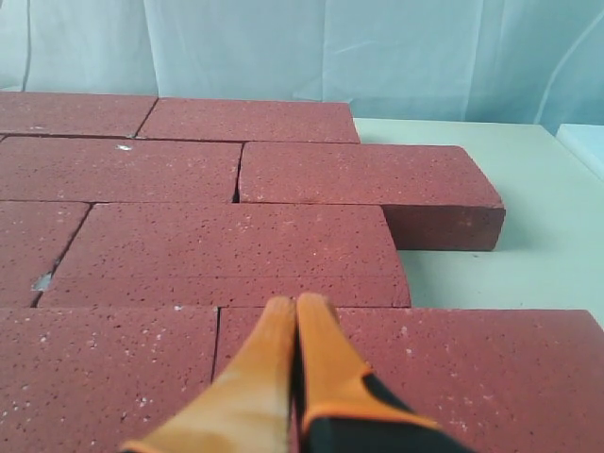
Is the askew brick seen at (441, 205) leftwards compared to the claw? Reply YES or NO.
NO
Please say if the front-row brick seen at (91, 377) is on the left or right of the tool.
left
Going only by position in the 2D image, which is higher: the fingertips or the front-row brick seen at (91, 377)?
the fingertips
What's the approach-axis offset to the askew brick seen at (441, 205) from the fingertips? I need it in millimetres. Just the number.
277
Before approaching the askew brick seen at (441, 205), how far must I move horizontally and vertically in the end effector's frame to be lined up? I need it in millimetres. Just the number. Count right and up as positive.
126, -68
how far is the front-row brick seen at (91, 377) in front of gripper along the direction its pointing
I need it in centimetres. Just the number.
10.1
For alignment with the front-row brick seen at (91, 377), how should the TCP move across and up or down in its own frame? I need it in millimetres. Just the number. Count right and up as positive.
-109, -100
